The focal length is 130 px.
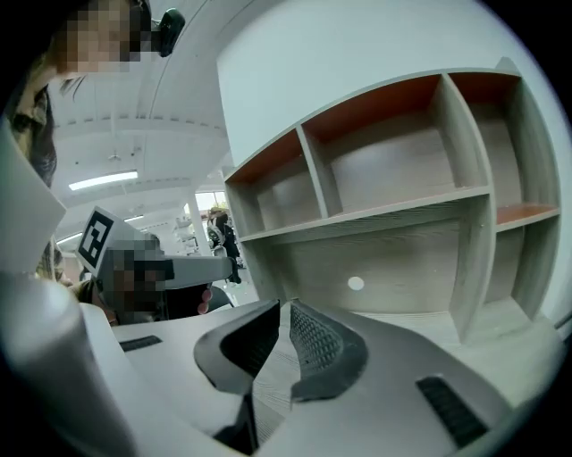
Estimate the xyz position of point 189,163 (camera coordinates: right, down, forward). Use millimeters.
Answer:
(-2131, -1497, 2408)

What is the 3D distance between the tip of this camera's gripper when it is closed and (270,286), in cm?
44.5

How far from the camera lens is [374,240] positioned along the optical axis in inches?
12.76

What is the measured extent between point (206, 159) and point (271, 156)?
121.18 inches

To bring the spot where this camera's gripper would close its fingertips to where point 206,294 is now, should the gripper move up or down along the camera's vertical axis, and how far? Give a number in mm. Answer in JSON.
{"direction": "down", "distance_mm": 23}

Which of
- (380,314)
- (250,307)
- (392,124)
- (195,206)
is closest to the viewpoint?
(250,307)

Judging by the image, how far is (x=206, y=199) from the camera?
12.022 feet

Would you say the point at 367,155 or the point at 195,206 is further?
the point at 195,206

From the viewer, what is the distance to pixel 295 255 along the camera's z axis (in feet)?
1.62

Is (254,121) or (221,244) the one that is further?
(221,244)

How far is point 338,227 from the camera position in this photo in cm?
36.0

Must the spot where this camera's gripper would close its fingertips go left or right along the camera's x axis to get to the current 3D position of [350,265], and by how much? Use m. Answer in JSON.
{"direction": "right", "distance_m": 0.203}

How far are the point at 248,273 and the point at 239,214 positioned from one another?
212 millimetres

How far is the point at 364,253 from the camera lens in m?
0.35

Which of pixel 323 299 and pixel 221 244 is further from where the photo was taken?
pixel 221 244

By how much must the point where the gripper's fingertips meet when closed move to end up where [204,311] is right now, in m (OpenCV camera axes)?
(-0.096, 0.047, 0.031)

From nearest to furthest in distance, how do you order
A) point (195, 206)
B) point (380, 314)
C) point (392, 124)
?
point (392, 124)
point (380, 314)
point (195, 206)

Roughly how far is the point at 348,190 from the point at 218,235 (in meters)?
2.56

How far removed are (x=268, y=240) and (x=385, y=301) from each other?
0.46 m

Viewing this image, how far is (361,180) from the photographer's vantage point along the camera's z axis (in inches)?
12.38

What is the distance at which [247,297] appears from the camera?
7.052ft

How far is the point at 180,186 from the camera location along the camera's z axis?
2.92 meters

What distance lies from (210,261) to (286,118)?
489 millimetres

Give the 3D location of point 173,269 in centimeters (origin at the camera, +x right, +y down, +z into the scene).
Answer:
(-10.6, 3.5, 10.2)

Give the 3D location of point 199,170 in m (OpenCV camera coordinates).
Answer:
(-2.170, -1.519, 2.859)

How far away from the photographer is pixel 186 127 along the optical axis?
1.45m

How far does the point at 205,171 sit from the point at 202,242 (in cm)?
188.3
